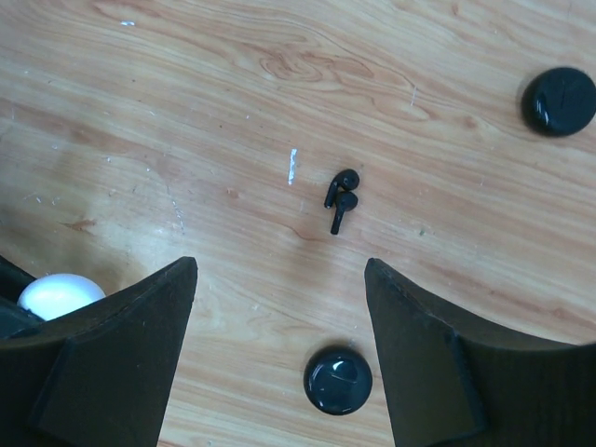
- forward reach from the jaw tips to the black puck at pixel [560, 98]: 145 mm.
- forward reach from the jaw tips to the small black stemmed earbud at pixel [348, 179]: 107 mm.
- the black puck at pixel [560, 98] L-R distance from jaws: 191 mm right.
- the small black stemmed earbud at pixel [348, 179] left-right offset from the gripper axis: 44 mm right.
